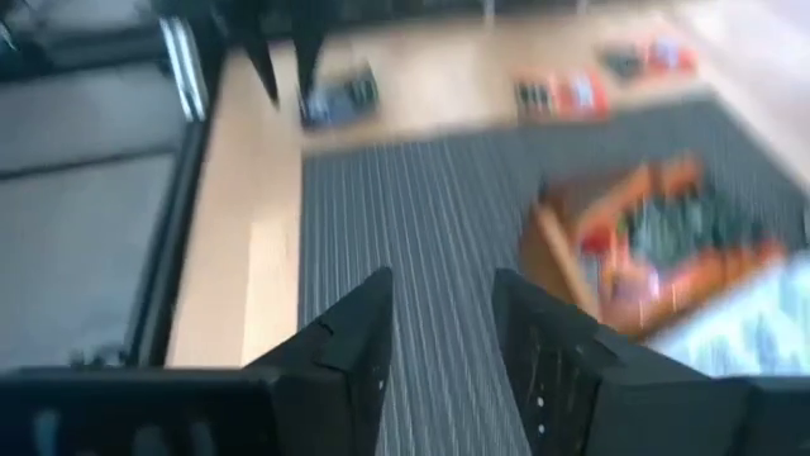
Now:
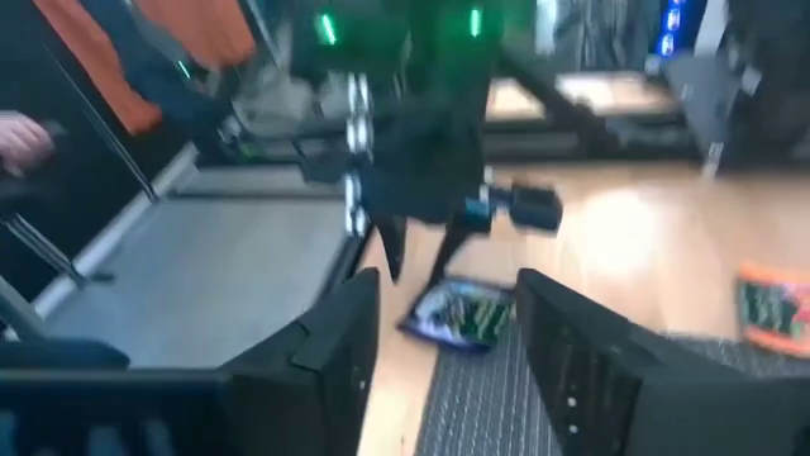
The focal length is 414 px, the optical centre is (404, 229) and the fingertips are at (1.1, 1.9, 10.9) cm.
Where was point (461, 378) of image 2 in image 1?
[343, 172]
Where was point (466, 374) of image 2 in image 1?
[347, 168]
